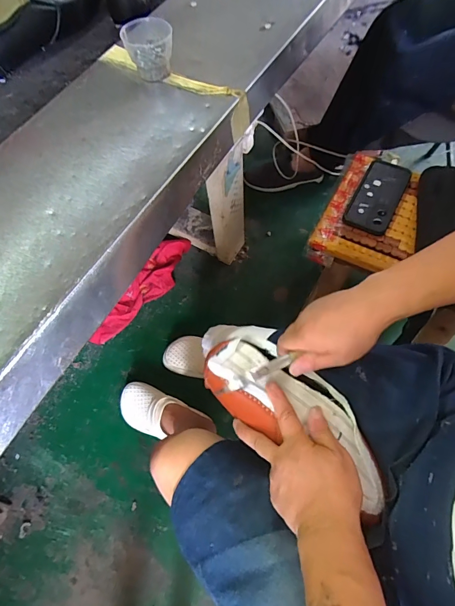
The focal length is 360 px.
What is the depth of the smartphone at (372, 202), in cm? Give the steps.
Edges: (392, 164), (361, 230)
True span parallel to the image plane ≈ 14.1 cm
Span in pixels = √((392 - 361)² + (230 - 164)²) = 73 px
Distance = focal length · true span / span in pixels = 360 · 14.1 / 73 = 69.5 cm
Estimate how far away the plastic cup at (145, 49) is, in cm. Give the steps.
Edges: (149, 16), (149, 82)
True span parallel to the image plane ≈ 8.7 cm
Span in pixels = 82 - 16 = 66 px
Distance = focal length · true span / span in pixels = 360 · 8.7 / 66 = 47.5 cm
